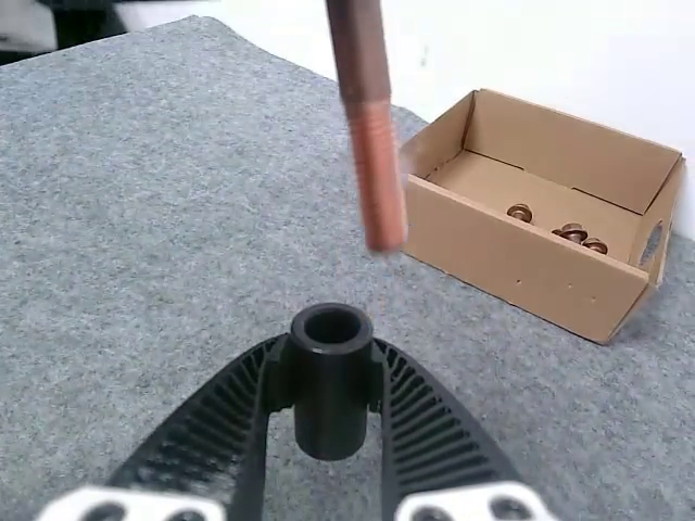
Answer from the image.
Say the depth of the spot at (x=278, y=227). No need to be exact. 0.40 m
Compute the depth of the black sleeve at (x=329, y=396) in camera coordinates. No need to be exact. 0.12 m
Depth-wise, how much farther is the spot at (x=60, y=236) than the spot at (x=560, y=467)? No need to be exact. 0.09 m
Can you tell how far the spot at (x=495, y=359) is from the camera? No need to be exact. 0.32 m
I want to know how far the spot at (x=285, y=294) is from the camera. No need to be exact. 0.34 m
Is the separation between the spot at (x=24, y=409) and the camera under 0.1 m? Write 1 for yes and 0 for no. 0
Estimate how far from the lens the spot at (x=115, y=490) is. No need to be exact. 0.07 m
